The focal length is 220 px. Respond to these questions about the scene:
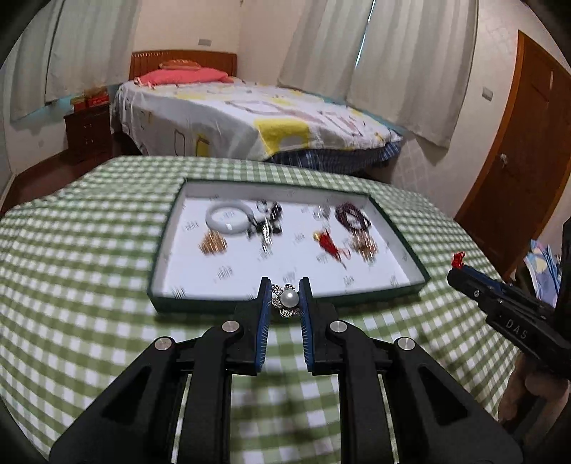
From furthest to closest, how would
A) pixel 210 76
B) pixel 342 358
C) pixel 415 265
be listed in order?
pixel 210 76, pixel 415 265, pixel 342 358

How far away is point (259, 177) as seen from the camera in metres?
0.469

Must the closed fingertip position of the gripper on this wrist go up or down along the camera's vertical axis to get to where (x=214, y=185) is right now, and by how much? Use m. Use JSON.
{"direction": "up", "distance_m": 0.106}

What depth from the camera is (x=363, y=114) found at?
1.472m

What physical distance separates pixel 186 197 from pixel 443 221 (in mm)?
611

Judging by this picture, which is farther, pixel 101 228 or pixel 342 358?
pixel 101 228

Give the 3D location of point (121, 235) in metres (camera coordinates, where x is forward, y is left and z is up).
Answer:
(0.238, 0.223, -0.007)

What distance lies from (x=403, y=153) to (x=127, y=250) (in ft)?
6.070

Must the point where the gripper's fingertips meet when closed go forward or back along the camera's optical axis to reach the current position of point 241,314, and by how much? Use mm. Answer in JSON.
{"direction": "back", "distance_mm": 44}

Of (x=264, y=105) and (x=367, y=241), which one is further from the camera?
(x=264, y=105)

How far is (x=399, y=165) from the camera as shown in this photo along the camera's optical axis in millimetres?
1581

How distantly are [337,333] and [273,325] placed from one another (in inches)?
5.65

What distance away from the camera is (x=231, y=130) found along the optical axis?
1.798ft

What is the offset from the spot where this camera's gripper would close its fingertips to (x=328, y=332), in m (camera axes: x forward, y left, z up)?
(-0.056, -0.016, -0.003)

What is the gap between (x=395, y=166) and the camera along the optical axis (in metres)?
1.610

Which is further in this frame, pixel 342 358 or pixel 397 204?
pixel 397 204

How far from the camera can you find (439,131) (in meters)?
1.191

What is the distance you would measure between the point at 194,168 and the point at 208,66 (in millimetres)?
2461

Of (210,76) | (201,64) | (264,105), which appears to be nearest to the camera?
(264,105)

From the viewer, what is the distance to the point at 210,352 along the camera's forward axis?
0.062 meters

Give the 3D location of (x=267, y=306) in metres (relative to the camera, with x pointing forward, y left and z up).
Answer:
(0.095, 0.008, -0.034)

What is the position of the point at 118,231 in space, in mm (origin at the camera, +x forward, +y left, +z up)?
(241, 232, -1)

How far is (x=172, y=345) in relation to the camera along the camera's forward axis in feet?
0.203

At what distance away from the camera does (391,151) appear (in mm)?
1358

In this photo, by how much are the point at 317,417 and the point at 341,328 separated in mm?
136

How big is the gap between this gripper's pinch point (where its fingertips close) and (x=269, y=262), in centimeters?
13.5

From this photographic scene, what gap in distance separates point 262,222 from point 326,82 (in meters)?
1.851
